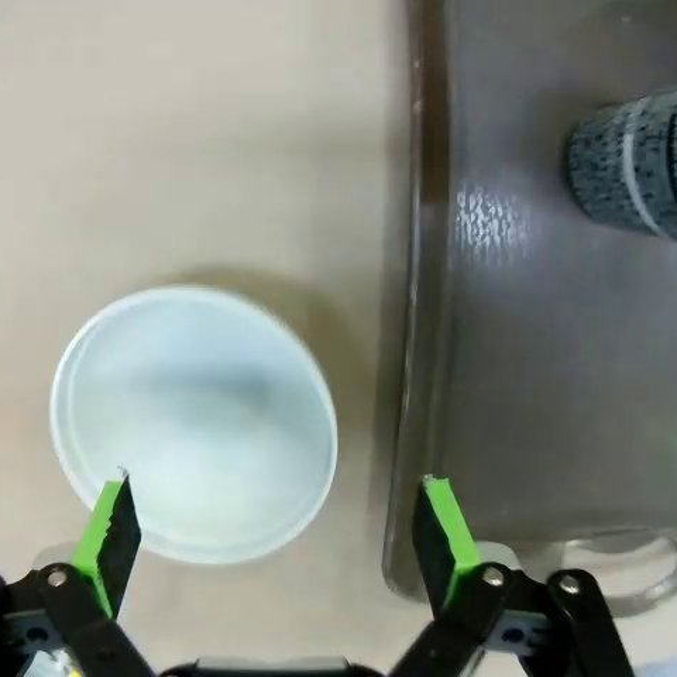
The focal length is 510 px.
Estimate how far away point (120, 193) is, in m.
0.21
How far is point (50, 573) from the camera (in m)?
0.09
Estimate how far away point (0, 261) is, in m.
0.23
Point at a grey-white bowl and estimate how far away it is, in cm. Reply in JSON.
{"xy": [193, 425], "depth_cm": 23.8}
